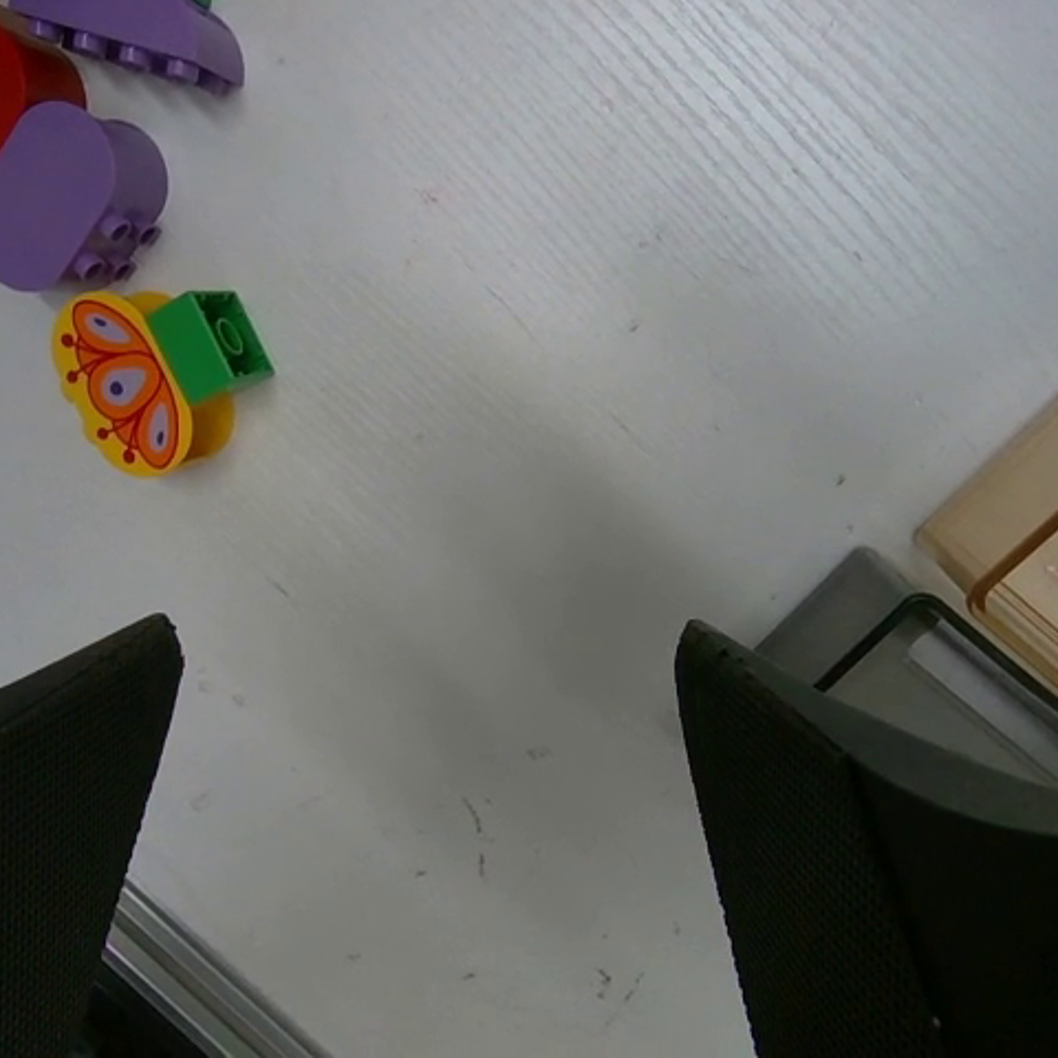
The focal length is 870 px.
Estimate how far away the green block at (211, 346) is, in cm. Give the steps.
Real size ≈ 3.3 cm
Edge pixels: (184, 293), (232, 388)
Size in the image = √((232 - 184)² + (388 - 293)²) = 106 px
Depth = focal length · real size / size in the image = 870 · 3.3 / 106 = 27.1 cm
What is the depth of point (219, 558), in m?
0.329
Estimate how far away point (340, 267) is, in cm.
29.0
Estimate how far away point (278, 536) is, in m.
0.321
